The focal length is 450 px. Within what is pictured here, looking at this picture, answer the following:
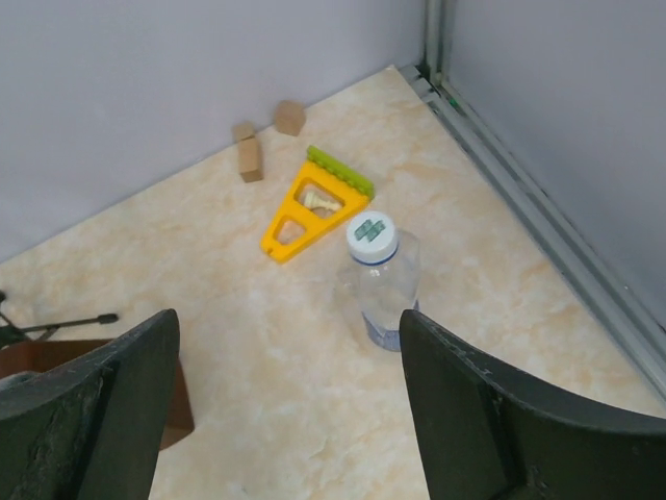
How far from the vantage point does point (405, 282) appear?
0.309 metres

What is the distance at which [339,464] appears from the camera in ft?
1.409

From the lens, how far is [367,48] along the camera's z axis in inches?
22.99

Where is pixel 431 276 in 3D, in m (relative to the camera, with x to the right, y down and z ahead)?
(0.105, 0.029, 0.493)

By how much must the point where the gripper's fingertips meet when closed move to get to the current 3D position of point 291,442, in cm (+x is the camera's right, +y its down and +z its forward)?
(-2.7, 17.0, 29.5)

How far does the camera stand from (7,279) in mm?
578

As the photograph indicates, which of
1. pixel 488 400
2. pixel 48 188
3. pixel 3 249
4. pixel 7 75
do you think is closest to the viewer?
pixel 488 400

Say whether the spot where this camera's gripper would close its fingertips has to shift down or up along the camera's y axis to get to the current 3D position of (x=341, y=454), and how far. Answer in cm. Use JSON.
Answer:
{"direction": "down", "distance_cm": 17.6}

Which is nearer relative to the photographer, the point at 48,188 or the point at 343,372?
the point at 343,372

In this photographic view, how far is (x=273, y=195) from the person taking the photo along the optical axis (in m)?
0.567

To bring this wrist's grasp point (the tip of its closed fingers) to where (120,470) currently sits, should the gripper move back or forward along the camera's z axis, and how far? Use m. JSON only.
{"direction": "back", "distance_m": 0.054}

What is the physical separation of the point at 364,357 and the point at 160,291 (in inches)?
10.20

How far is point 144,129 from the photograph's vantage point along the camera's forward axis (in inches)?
20.83

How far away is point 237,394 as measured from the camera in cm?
47.0

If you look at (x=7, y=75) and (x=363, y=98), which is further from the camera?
(x=363, y=98)

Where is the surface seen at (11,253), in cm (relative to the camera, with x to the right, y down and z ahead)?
(-44.7, 0.5, 59.1)

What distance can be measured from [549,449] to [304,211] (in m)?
0.478

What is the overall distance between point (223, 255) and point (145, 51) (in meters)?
0.238

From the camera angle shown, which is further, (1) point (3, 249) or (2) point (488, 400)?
(1) point (3, 249)

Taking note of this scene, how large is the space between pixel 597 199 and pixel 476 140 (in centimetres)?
16.6

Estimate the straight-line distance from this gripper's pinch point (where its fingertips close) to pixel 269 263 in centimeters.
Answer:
38.5

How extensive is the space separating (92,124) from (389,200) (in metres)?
0.353

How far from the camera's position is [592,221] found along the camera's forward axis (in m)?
0.481

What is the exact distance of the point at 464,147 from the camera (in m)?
0.572

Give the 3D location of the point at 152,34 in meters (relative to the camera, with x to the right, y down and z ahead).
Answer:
(-0.182, -0.217, 0.440)

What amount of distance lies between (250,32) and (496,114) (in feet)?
1.007

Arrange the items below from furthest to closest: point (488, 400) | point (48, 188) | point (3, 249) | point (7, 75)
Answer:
point (3, 249) → point (48, 188) → point (7, 75) → point (488, 400)
